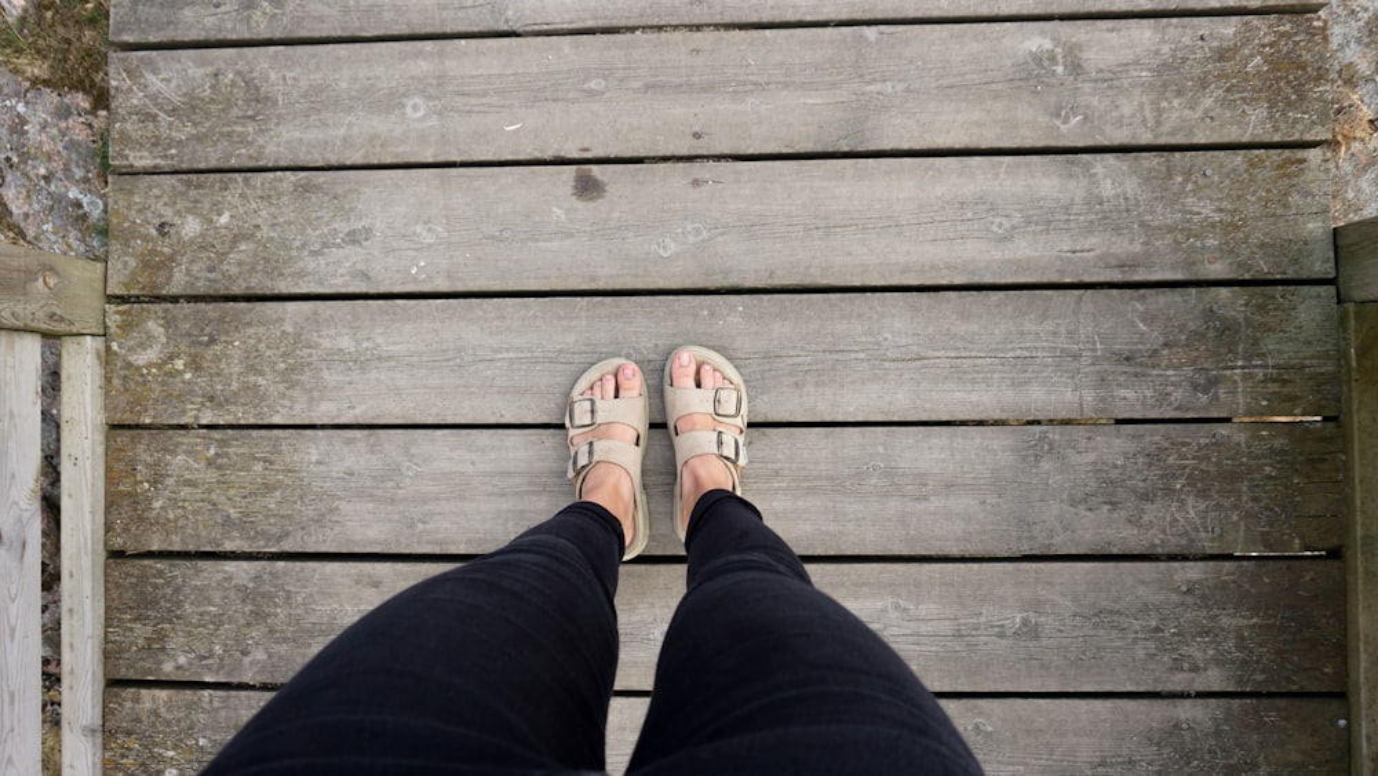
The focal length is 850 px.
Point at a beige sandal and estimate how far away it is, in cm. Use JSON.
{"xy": [609, 448], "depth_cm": 107.2}
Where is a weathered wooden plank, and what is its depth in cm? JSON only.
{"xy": [892, 600], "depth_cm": 111.0}
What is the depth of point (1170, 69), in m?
1.091
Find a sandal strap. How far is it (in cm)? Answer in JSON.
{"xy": [706, 403], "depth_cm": 106.1}
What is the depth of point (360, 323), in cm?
112.5
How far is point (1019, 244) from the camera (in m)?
1.094
